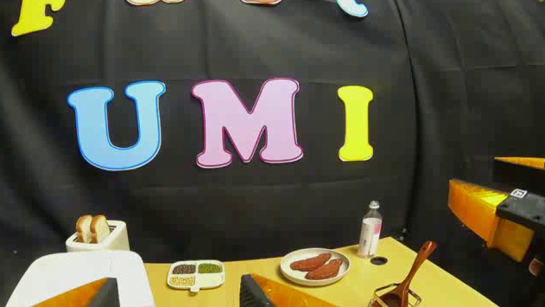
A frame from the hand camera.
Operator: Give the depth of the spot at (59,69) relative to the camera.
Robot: 68.1 centimetres
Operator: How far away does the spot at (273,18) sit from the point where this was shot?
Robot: 89.1 centimetres
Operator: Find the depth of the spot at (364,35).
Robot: 97.5 centimetres
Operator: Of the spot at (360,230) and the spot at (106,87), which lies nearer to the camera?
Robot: the spot at (106,87)
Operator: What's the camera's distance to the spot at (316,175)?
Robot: 93.4 centimetres
